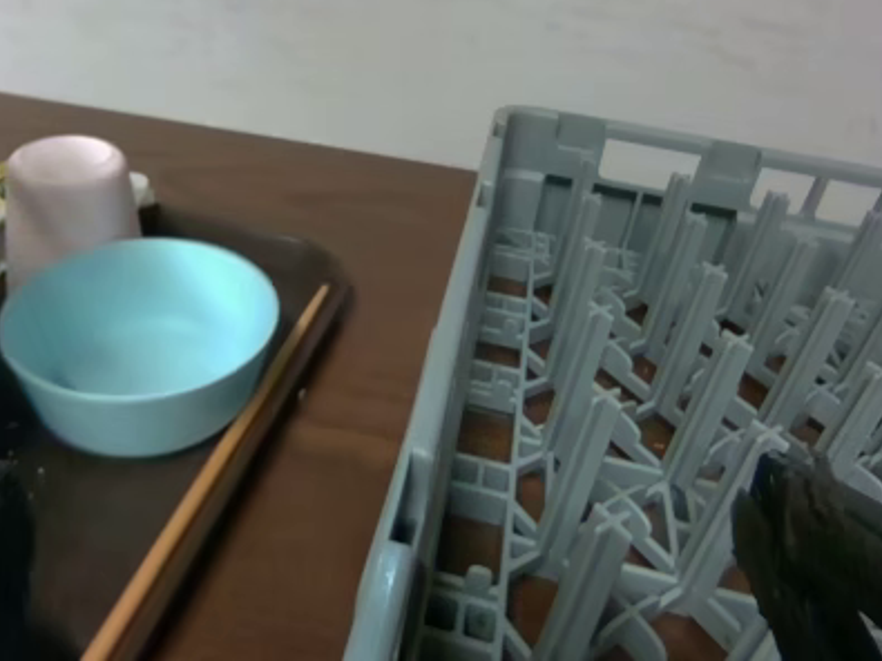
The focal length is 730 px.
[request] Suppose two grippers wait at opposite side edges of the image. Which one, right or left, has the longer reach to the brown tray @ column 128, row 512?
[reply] right
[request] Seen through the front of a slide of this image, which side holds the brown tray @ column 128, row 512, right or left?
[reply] left
